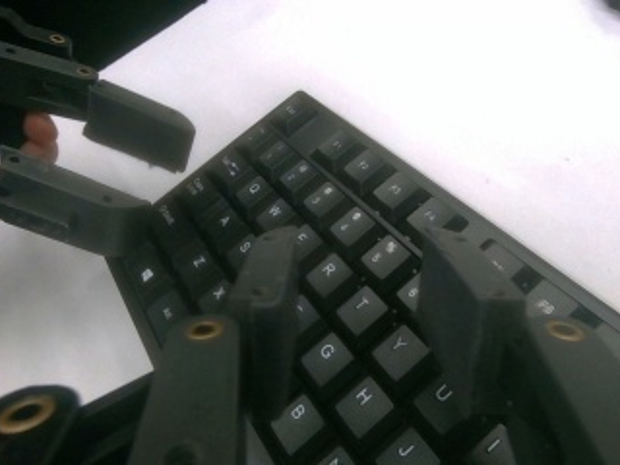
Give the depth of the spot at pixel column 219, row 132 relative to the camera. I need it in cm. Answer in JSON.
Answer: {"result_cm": 24.9}
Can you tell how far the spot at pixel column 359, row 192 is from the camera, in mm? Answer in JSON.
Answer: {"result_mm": 170}
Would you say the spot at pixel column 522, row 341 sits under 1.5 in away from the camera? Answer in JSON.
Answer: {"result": false}
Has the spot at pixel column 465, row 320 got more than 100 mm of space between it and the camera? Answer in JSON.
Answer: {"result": false}
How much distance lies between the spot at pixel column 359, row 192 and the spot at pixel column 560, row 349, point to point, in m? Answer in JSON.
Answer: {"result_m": 0.115}
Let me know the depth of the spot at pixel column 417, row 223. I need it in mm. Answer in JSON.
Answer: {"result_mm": 150}
